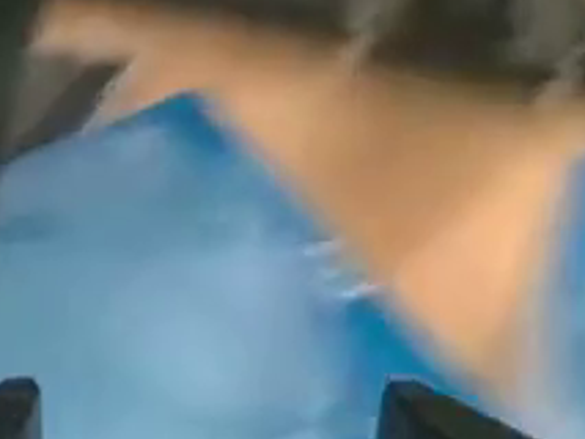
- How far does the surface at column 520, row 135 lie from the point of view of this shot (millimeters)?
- Roughly 494mm.
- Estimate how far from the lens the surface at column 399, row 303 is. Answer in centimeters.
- Roughly 39.0cm.
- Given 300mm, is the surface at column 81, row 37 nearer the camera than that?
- No.
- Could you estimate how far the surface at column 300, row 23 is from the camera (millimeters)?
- Roughly 540mm.
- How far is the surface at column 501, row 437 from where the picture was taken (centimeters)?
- Roughly 9.5cm.
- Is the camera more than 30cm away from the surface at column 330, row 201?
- Yes.
